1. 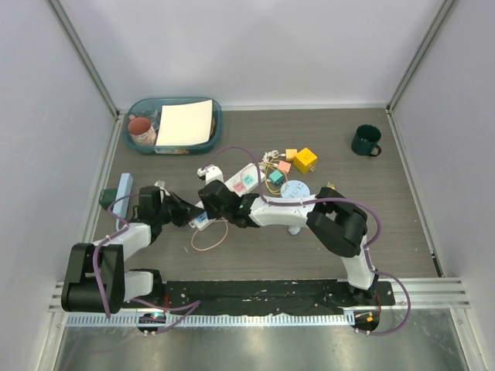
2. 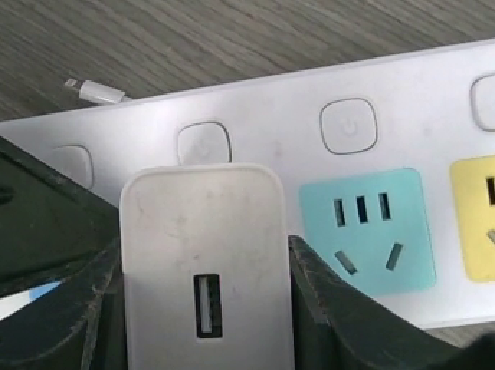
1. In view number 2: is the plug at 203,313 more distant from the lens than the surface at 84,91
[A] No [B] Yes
A
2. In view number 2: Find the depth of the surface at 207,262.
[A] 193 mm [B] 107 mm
B
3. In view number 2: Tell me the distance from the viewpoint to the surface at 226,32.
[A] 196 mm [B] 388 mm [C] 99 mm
A
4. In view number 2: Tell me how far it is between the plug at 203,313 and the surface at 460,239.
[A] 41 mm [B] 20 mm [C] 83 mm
C
